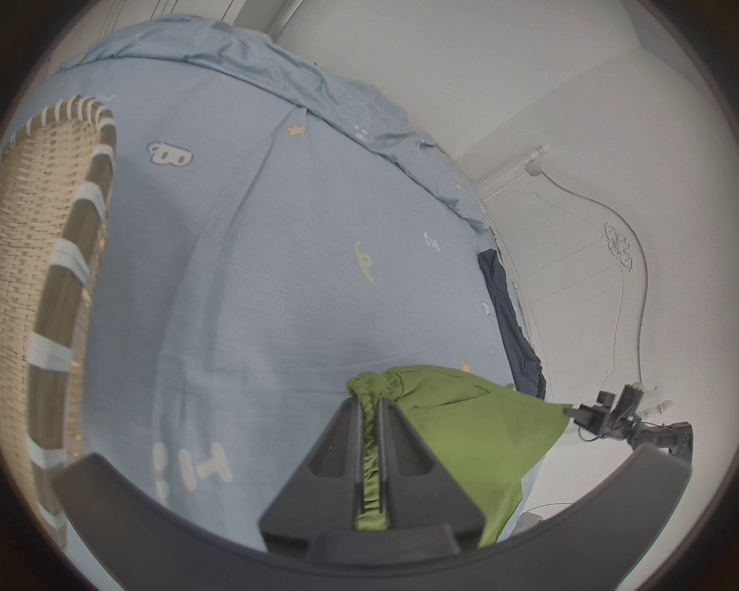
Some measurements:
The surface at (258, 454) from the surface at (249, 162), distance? 25.8 cm
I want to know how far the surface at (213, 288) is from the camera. 11.4 cm
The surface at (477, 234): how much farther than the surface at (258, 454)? 62.0 cm
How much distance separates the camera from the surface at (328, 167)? 25.2 cm
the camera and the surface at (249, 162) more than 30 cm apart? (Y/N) N
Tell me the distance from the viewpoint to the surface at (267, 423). 10.5 cm
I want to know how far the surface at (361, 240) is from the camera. 23.4 cm
